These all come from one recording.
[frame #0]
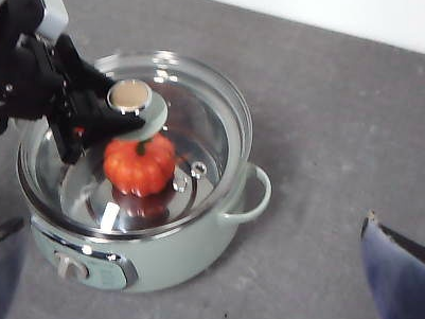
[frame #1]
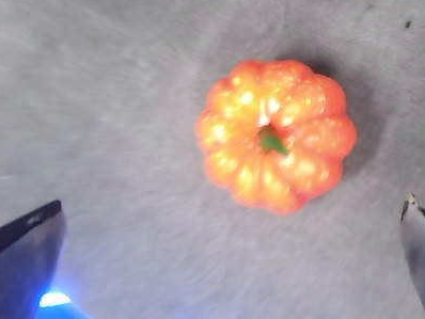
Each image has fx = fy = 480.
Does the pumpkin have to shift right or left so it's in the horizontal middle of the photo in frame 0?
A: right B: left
A
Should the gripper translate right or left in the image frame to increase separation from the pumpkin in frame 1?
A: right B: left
B
